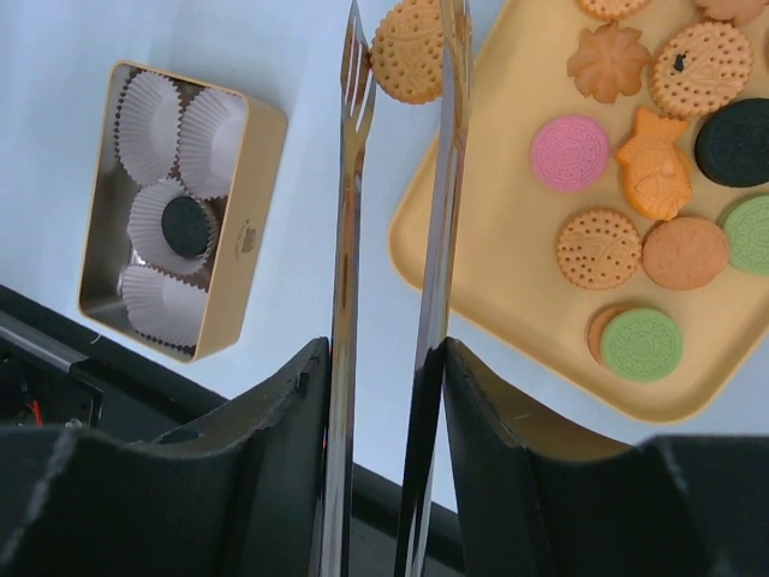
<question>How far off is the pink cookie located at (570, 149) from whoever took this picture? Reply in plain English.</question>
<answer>10.9 inches from the camera.</answer>
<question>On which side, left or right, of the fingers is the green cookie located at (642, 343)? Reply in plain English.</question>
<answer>Should be right.</answer>
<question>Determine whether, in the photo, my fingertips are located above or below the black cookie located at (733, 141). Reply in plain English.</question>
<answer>The fingertips appear below the black cookie located at (733, 141) in the photo.</answer>
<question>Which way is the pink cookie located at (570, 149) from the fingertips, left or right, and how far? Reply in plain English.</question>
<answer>4.2 inches to the right, roughly.</answer>
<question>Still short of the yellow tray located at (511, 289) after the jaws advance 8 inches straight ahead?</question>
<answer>nope</answer>
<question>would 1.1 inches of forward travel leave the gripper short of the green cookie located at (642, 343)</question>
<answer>yep</answer>
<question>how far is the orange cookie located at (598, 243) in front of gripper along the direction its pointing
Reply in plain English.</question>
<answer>4.5 inches in the pointing direction.</answer>
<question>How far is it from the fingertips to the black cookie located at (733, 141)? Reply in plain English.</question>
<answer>The fingertips are 9.1 inches from the black cookie located at (733, 141).</answer>
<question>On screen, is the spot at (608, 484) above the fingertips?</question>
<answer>Nope.</answer>
